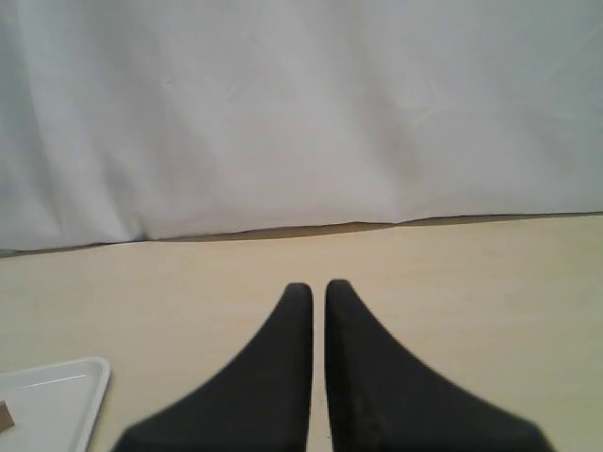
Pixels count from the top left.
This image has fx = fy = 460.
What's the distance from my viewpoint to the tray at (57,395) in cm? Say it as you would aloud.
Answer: Forty-three centimetres.
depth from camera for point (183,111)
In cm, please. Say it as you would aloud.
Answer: Sixty-three centimetres.
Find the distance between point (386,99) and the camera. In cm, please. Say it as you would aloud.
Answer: Sixty-two centimetres.
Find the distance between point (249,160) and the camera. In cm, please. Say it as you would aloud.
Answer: Sixty-six centimetres.
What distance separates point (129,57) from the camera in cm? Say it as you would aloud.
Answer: Sixty-one centimetres.
